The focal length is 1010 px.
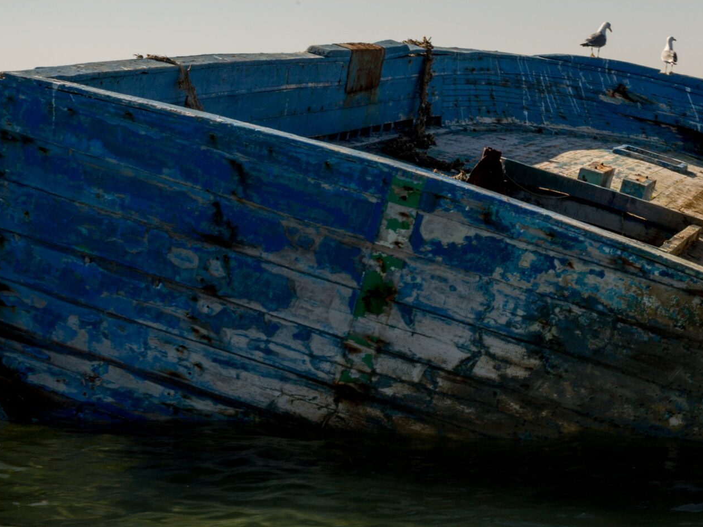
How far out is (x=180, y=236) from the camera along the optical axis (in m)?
5.31

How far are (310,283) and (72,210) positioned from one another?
1.30m

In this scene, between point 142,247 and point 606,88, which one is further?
point 606,88

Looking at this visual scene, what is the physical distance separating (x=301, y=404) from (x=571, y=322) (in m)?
1.51

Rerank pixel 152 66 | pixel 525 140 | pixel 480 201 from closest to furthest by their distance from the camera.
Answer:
pixel 480 201 → pixel 152 66 → pixel 525 140

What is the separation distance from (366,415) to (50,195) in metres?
2.00

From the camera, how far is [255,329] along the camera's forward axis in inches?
211

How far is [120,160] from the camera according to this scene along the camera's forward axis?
17.4 ft

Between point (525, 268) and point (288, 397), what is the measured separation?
147 cm

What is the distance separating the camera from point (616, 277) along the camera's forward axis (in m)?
4.81

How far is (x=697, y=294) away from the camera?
15.6 feet

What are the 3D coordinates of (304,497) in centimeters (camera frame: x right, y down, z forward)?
(-23, 116, 511)

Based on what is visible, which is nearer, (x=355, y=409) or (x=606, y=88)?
(x=355, y=409)

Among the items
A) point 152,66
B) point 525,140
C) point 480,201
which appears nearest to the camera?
point 480,201

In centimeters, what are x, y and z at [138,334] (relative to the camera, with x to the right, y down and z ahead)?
(-111, 37, 552)

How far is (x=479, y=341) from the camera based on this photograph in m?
5.06

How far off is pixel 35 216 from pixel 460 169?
4.12m

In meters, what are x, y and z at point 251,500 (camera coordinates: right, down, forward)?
(-0.48, 1.16, 5.09)

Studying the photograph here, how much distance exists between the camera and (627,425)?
5.09 metres

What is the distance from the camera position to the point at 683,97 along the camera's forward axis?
528 inches

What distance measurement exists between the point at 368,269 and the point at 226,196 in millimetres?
803

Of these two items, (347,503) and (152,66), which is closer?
(347,503)

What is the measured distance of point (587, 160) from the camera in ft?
34.3
